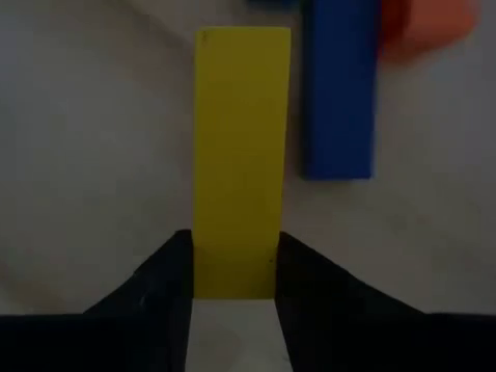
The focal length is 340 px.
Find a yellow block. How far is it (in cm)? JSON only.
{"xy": [242, 54], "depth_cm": 8.9}
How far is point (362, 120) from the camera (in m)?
0.123
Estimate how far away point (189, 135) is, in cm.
14.2
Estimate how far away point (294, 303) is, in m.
0.083
